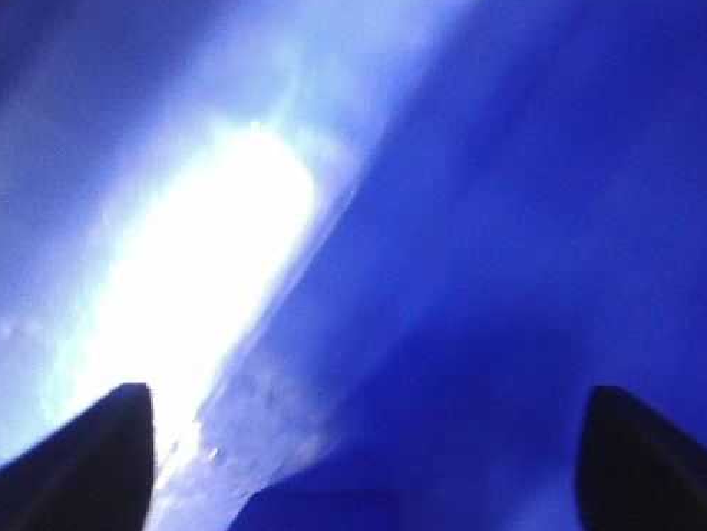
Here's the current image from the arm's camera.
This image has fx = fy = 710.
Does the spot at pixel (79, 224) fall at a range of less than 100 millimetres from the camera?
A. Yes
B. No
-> B.
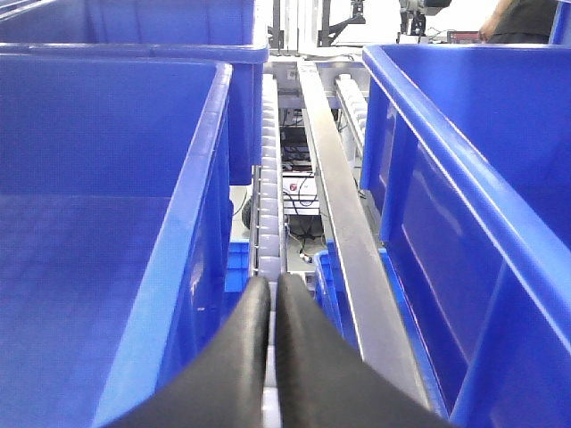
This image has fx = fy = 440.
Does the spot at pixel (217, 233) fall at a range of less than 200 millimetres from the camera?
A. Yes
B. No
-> B.
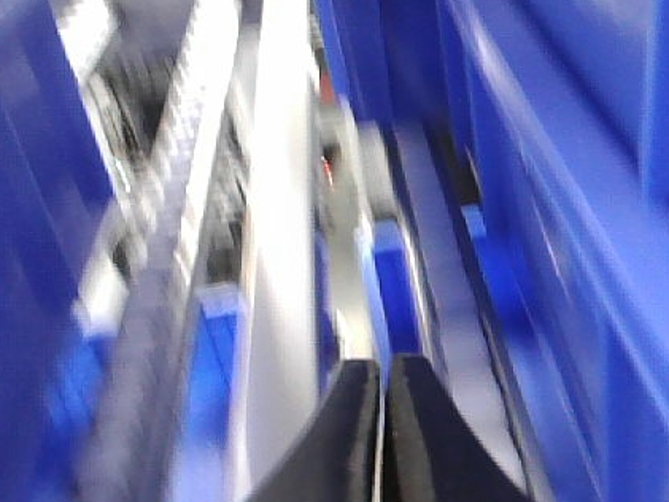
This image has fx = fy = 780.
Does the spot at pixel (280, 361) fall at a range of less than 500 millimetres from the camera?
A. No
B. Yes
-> B.
